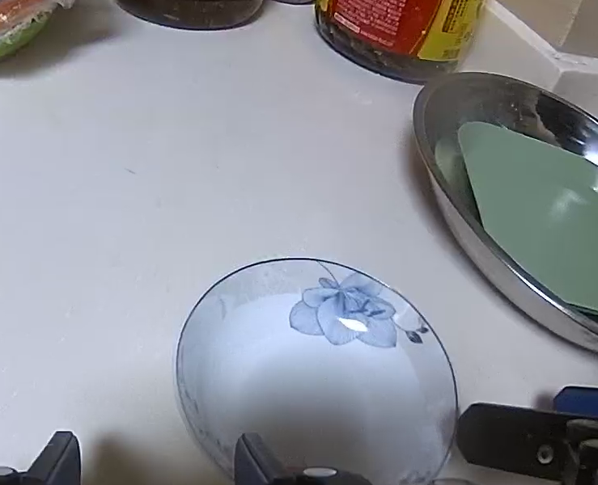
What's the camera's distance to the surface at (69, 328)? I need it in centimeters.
It's 21.6 cm away.
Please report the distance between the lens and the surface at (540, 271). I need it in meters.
0.302 m or so.
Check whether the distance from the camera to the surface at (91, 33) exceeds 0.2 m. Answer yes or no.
Yes
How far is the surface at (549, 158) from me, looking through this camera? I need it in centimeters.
Around 37.4 cm.
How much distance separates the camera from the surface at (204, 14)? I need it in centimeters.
Around 38.8 cm.
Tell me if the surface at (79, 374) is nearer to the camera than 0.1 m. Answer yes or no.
No
